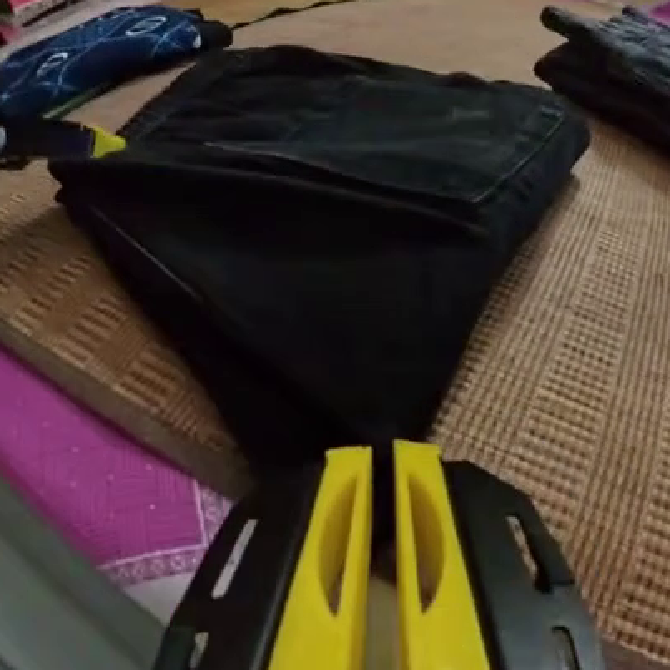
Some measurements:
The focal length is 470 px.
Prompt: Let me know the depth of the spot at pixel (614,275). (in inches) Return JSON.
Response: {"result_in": 10.8}

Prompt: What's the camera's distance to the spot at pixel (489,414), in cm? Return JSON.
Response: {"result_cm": 20.7}

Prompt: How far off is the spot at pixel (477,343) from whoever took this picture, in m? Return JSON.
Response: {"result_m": 0.237}

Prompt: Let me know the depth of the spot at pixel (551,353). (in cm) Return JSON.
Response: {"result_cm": 23.0}

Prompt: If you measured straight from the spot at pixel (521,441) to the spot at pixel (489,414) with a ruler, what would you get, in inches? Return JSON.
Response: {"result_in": 0.8}

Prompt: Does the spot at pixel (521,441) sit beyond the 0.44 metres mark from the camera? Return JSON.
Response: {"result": false}

